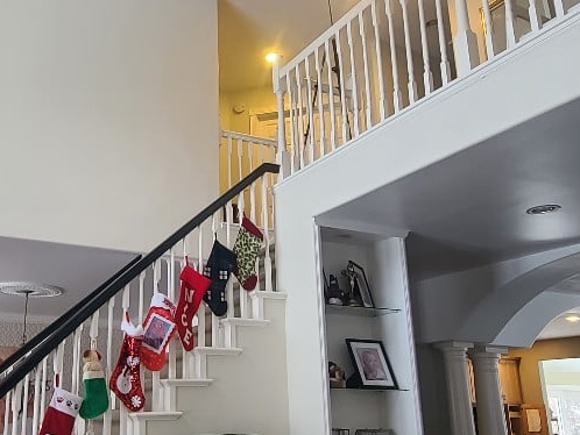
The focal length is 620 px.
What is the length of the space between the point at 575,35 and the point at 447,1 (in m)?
4.24

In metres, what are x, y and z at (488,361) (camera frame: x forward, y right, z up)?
(6.65, 1.96, -1.47)

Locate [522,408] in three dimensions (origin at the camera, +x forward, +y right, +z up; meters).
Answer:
(11.30, 3.88, -3.29)

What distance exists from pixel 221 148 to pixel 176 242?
1.97 metres

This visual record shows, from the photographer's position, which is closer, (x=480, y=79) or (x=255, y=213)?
(x=480, y=79)

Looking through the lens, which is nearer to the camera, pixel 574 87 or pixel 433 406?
pixel 574 87

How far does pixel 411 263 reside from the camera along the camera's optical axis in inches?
227

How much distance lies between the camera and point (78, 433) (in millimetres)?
3549

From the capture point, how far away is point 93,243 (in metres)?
4.72

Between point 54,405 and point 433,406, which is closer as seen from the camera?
point 54,405

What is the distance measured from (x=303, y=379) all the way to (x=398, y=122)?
6.03 ft

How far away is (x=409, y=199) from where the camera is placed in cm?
413

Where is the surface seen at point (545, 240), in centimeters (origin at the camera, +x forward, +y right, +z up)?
(522, 195, -18)

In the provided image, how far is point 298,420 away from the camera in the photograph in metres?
4.28

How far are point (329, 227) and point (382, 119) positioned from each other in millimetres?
945

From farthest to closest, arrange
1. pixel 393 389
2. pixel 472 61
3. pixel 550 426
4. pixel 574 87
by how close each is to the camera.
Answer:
pixel 550 426, pixel 393 389, pixel 472 61, pixel 574 87

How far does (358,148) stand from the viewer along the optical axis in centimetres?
415

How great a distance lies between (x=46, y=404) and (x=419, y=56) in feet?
19.1

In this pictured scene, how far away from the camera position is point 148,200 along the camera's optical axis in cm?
514

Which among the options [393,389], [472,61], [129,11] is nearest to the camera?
[472,61]

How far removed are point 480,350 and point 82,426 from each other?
434 centimetres

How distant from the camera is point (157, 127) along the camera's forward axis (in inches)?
213

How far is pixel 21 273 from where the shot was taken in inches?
213
